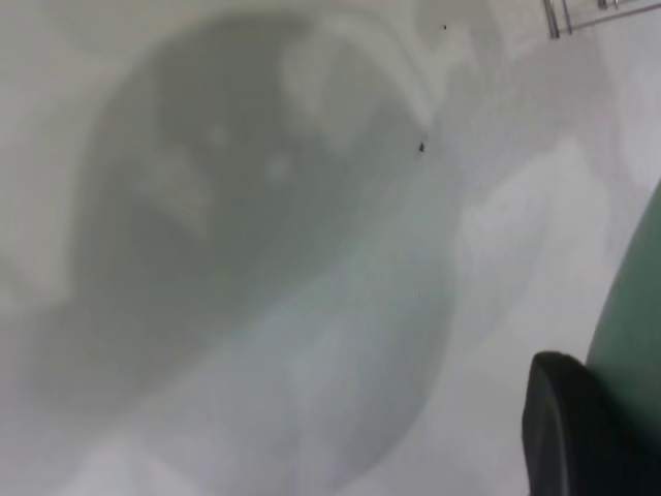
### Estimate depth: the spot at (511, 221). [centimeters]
38.0 centimeters, roughly.

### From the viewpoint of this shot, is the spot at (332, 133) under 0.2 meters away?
nope

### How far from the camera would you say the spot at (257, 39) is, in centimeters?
Its depth is about 24.4 centimeters.

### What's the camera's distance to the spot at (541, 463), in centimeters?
Roughly 11.5 centimeters from the viewpoint.

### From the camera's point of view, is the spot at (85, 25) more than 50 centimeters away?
nope

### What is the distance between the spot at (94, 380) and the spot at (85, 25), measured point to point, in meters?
About 0.111 meters, straight-line.

